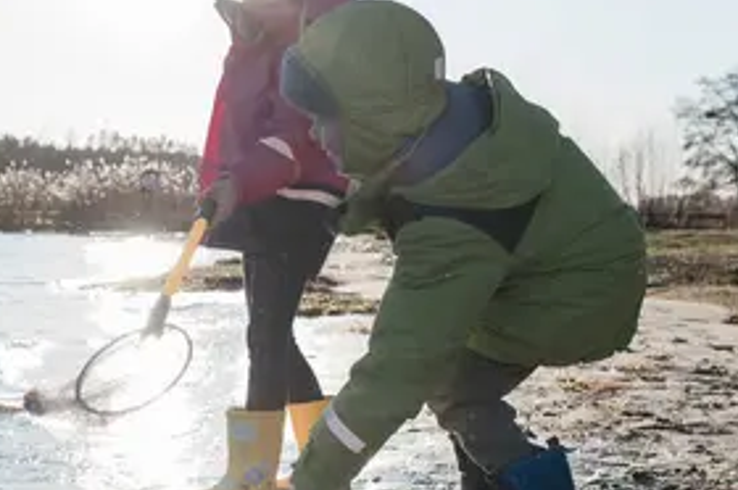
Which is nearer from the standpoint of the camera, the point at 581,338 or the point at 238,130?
the point at 581,338

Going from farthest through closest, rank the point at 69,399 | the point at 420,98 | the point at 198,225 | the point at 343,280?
the point at 343,280 > the point at 69,399 > the point at 198,225 > the point at 420,98

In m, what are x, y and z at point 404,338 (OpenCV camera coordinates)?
(0.08, 0.21, 2.90)

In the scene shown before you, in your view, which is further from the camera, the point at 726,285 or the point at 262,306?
the point at 726,285

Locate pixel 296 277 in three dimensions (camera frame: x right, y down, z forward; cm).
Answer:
(-24, 11, 419)

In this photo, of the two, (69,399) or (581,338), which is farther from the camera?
(69,399)

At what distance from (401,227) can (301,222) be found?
3.79 feet

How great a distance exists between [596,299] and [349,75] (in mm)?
850

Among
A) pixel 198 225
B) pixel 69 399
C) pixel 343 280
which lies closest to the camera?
pixel 198 225

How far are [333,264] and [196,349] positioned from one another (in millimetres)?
12380

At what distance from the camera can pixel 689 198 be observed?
5356 cm

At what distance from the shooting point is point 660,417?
224 inches

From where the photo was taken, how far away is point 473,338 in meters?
3.37

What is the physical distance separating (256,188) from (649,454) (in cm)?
190

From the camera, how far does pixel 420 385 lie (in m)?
2.91

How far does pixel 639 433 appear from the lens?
17.5 feet

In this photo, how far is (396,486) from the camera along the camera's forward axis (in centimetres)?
439

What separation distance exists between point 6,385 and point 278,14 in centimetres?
359

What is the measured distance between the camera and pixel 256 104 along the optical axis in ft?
13.6

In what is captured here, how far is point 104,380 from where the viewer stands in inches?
256

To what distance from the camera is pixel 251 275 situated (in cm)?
421

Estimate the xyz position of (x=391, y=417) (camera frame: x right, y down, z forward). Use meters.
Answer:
(0.05, 0.40, 2.92)

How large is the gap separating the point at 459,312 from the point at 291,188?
1.31 m
